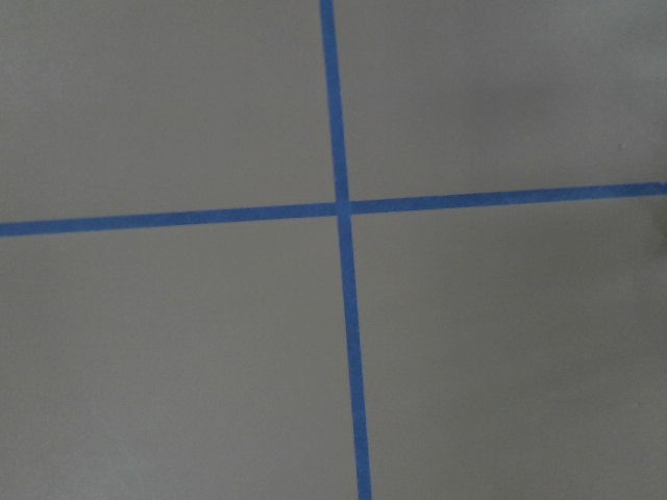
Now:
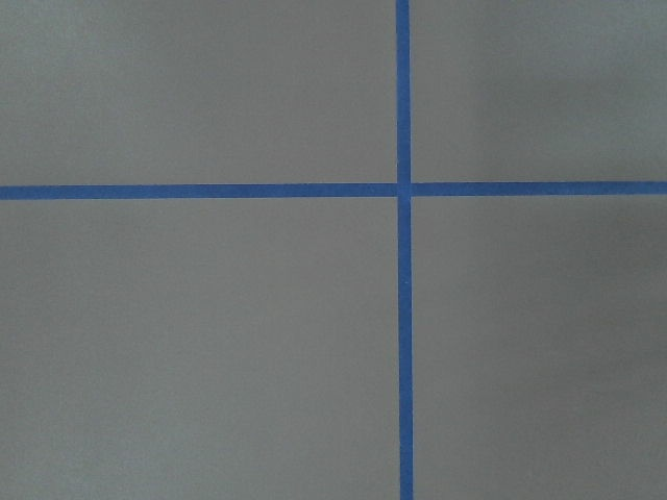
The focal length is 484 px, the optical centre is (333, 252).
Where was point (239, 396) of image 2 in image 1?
[216, 400]
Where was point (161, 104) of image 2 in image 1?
[122, 100]
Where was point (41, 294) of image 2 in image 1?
[6, 302]
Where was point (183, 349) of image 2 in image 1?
[156, 354]
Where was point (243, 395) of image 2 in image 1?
[220, 399]
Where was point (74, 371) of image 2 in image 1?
[44, 380]
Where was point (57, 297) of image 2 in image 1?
[23, 304]
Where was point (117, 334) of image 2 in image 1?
[87, 341]
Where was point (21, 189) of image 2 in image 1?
out of view
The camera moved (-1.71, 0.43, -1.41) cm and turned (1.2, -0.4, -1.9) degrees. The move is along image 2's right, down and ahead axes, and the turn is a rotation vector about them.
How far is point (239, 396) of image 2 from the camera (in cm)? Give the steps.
In image 1: (216, 400)
Lens distortion: small
Without the rotation = (216, 400) rotated by (-1.2, 0.4, 1.9) degrees = (214, 407)
Parallax in x = 214 − 239 = -25 px
Pixels from centre = 214 − 333 = -119 px
Depth = (focal length × move right − pixels from centre × move ahead) / parallax = (484 × (-1.71) − (-119) × (-1.41)) / (-25) = (-827.64 − 167.79) / (-25) = -995.43 / (-25) = 39.8 cm
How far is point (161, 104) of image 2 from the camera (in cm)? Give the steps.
In image 1: (122, 100)
Lens distortion: small
Without the rotation = (122, 100) rotated by (-1.2, 0.4, 1.9) degrees = (132, 105)
Parallax in x = 132 − 161 = -29 px
Pixels from centre = 132 − 333 = -201 px
Depth = (focal length × move right − pixels from centre × move ahead) / parallax = (484 × (-1.71) − (-201) × (-1.41)) / (-29) = (-827.64 − 283.41) / (-29) = -1111.05 / (-29) = 38.3 cm
